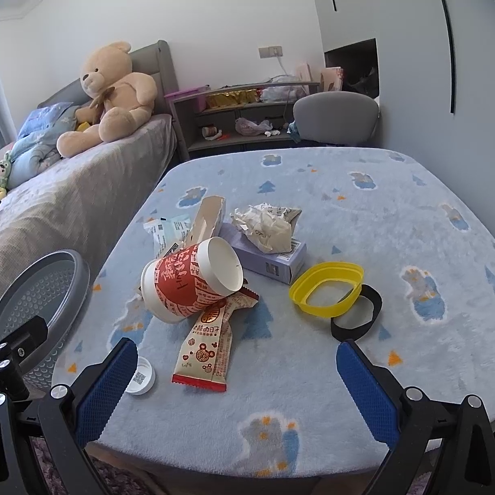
**In a coordinate system for this image where y increases upward, would the packet seen at [202, 362] get a lower y value than the red-and-white cup? Return JSON.**
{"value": "yes"}

**In standard image coordinates, is the x value of the grey perforated bin seen at [51, 289] less than half the image width? Return JSON.**
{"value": "yes"}

**What sign is the grey perforated bin seen at [51, 289]'s horizontal offset from centre if leftward counts as positive, negative or positive? Return JSON.**
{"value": "positive"}

